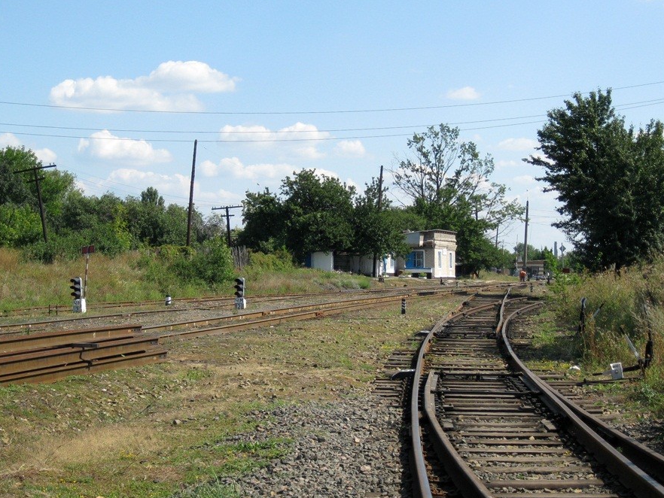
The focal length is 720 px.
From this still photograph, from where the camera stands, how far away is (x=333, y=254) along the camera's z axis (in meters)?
60.9

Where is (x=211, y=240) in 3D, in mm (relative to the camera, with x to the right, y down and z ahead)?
(-6368, -456, 37729)

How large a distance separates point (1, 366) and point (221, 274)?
88.6ft

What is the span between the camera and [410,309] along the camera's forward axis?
27.4 m

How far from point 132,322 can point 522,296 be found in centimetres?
2360

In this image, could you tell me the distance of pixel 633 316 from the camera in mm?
13622

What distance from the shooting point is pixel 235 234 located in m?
73.6

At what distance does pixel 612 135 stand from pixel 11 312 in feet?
75.1

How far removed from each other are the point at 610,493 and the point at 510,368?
6.71 metres

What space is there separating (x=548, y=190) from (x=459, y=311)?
8445 mm

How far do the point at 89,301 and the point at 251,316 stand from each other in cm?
906

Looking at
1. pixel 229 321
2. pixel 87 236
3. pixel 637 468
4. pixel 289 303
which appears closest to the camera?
pixel 637 468

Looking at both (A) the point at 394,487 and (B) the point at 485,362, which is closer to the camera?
(A) the point at 394,487

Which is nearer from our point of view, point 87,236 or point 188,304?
point 188,304

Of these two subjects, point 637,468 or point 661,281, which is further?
point 661,281

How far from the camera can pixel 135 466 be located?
6.74 m

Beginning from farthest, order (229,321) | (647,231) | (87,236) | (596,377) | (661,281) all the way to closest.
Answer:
1. (87,236)
2. (647,231)
3. (229,321)
4. (661,281)
5. (596,377)

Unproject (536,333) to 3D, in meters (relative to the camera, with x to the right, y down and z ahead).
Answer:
(5.36, 2.22, 18.78)

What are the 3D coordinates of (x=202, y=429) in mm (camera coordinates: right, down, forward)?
(-1474, 2059, 8202)

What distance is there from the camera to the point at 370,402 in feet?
31.6

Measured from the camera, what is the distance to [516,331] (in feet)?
63.1

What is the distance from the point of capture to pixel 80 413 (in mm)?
8767

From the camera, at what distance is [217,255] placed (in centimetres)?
3596
